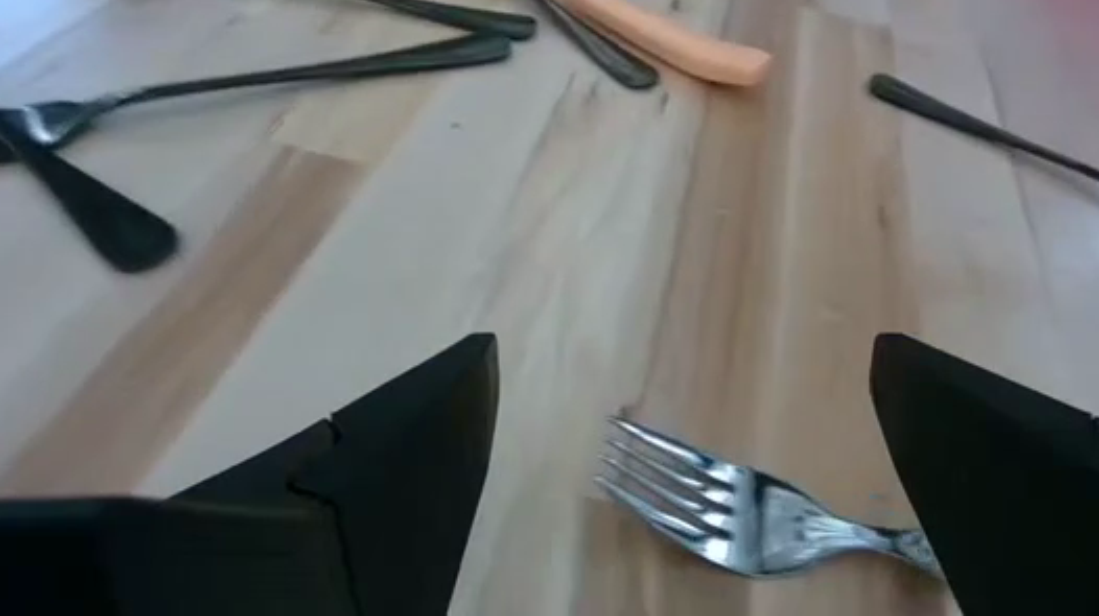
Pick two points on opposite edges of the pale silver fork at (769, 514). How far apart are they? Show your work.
True size ≈ 2.4 cm
Endpoints: (746, 576), (782, 480)
Size in the image = sqrt((782 - 746)^2 + (576 - 480)^2) = 103 px
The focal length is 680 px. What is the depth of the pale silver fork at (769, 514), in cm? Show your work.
Distance = focal length * true size / size in the image = 680 * 2.4 / 103 = 15.8 cm
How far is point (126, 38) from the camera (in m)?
0.24
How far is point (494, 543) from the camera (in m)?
0.14
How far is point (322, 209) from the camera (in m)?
0.20
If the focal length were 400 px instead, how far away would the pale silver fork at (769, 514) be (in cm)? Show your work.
Distance = focal length * true size / size in the image = 400 * 2.4 / 103 = 9.3 cm
